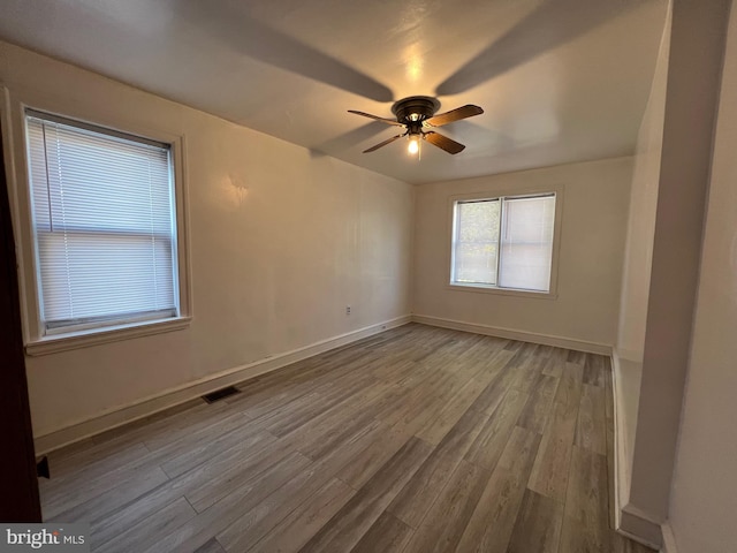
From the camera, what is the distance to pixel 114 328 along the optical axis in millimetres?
2115

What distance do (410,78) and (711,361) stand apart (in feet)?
6.91

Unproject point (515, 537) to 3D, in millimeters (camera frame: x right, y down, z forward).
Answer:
(689, 1224, 1347)

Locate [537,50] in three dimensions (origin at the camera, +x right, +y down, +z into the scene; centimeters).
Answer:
(98, -131, 166)

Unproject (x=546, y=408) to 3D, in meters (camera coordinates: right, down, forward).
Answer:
(1.51, 1.12, 2.44)

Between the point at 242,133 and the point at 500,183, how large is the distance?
11.6ft

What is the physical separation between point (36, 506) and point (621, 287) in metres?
4.74

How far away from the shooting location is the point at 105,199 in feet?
6.79

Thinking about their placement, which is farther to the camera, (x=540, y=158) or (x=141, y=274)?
(x=540, y=158)

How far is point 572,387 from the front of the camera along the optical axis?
281 centimetres

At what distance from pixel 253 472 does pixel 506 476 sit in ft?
4.92

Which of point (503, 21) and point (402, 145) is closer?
point (503, 21)

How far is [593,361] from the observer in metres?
3.49

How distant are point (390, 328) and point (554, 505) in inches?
135

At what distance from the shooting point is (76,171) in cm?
194

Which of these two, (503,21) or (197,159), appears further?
(197,159)

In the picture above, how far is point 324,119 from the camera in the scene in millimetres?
2576

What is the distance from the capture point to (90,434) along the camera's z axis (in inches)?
79.6

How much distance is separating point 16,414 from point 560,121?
3.70 metres

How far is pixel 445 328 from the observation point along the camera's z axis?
4.93m

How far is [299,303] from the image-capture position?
3.44 m

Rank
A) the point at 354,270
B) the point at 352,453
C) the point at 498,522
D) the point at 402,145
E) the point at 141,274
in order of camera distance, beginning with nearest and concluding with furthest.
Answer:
the point at 498,522, the point at 352,453, the point at 141,274, the point at 402,145, the point at 354,270

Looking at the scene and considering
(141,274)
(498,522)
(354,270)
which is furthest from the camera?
(354,270)
